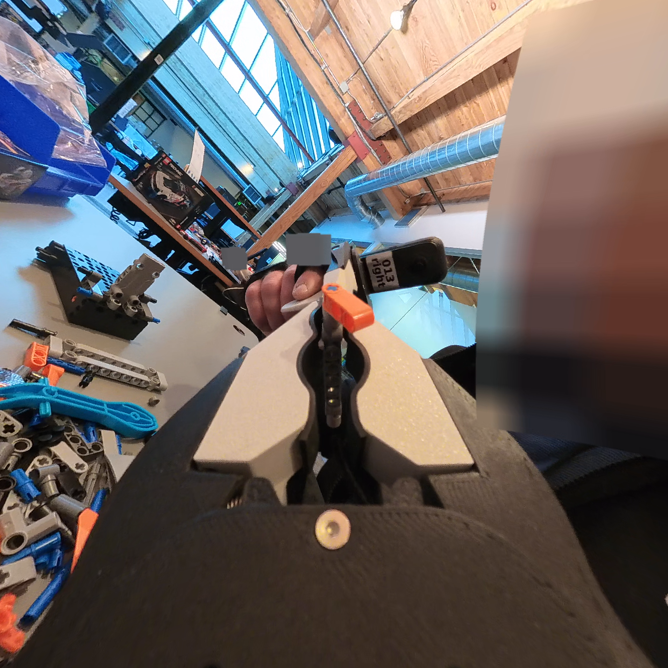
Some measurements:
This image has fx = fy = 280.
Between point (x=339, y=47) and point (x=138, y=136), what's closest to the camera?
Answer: point (x=339, y=47)
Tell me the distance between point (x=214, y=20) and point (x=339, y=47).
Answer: around 2789 millimetres
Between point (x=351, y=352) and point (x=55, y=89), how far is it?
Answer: around 622 millimetres
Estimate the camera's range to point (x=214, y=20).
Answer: around 4550 millimetres
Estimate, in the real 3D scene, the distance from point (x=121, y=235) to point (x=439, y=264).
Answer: around 588 millimetres
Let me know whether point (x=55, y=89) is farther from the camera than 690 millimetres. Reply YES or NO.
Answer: NO
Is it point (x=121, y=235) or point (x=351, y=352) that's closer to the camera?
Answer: point (x=351, y=352)
